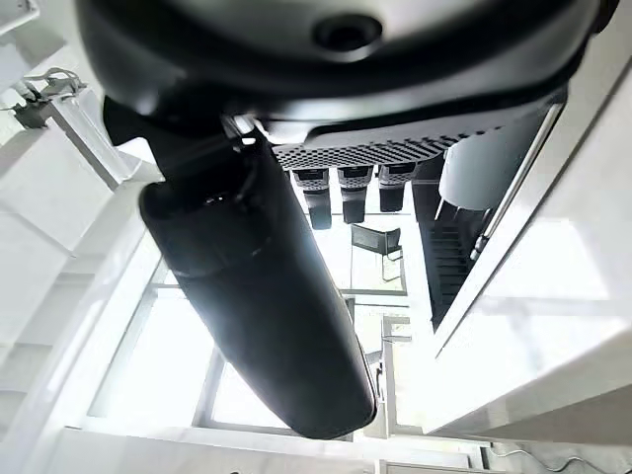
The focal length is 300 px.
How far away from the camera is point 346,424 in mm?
87

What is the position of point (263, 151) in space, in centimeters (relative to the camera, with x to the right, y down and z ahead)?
(-1.0, -1.8, 5.7)

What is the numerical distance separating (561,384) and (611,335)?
0.209ft

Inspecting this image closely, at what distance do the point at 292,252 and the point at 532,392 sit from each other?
0.732 feet

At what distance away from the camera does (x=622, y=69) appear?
0.12 m

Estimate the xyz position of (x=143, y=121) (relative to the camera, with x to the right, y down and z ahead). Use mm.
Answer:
(-29, -21, 51)

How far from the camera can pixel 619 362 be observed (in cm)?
13.8

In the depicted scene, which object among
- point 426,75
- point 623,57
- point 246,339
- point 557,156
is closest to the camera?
point 426,75

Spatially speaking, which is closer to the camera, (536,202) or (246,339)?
(246,339)

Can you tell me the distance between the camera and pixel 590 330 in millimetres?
141

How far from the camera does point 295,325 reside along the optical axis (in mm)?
69

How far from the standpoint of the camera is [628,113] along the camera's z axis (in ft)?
0.38

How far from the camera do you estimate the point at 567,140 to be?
148 mm

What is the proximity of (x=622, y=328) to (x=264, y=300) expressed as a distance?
15.4 cm

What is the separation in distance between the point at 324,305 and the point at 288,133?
0.127 feet

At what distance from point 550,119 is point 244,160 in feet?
0.62

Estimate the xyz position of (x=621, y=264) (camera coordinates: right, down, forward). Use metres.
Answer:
(0.126, 0.008, 0.122)

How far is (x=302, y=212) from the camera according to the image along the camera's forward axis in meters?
0.07

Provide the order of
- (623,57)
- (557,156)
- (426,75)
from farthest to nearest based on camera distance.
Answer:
(557,156), (623,57), (426,75)

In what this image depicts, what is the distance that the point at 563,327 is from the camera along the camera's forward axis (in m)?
0.16

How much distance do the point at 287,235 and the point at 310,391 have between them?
0.149ft

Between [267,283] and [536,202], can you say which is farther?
[536,202]
